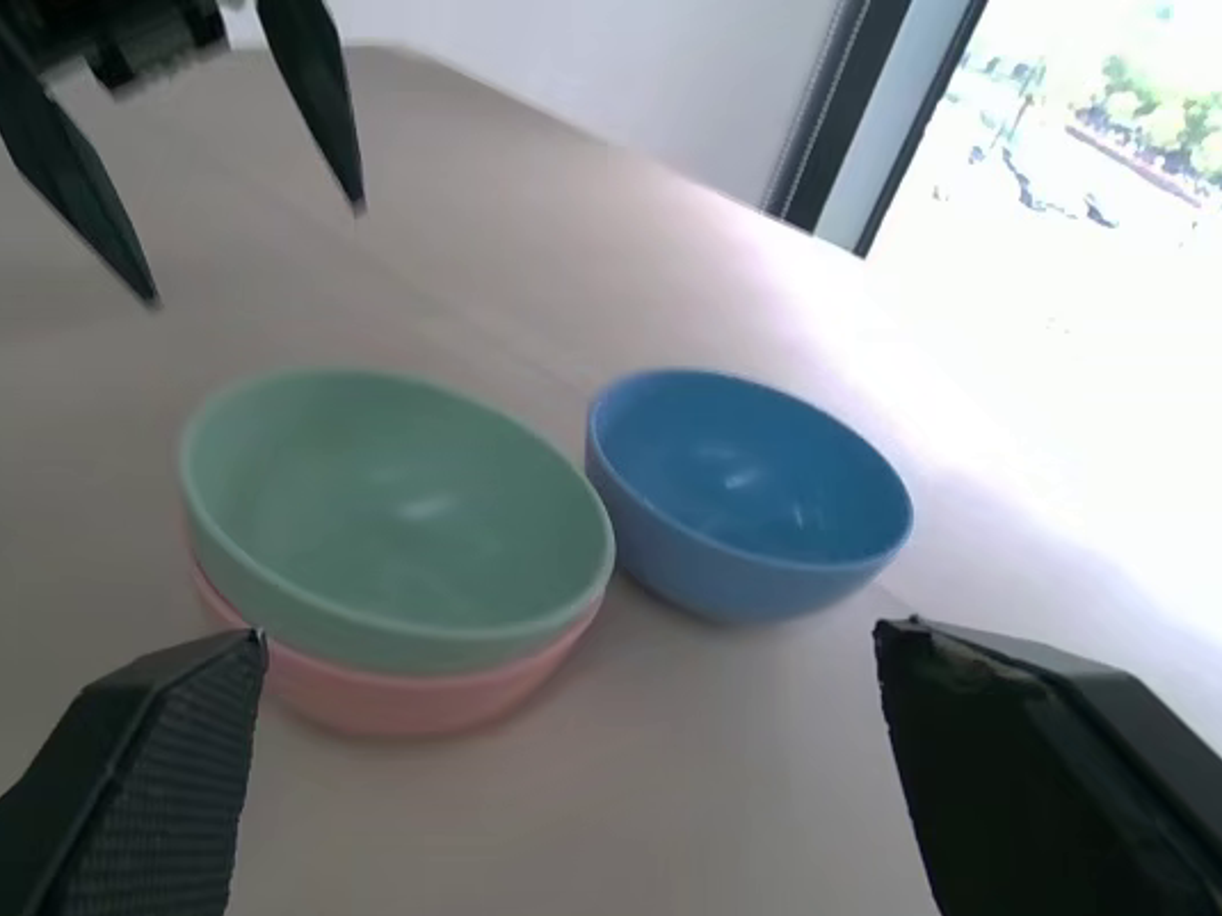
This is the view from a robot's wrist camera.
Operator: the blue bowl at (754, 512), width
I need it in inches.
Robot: roughly 4.6 in
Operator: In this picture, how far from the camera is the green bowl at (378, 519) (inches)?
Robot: roughly 12.7 in
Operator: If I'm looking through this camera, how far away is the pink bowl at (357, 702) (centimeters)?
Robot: roughly 25.2 cm
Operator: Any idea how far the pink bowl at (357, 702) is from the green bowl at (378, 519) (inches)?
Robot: roughly 3.5 in
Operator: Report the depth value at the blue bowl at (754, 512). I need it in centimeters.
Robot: roughly 38.0 cm
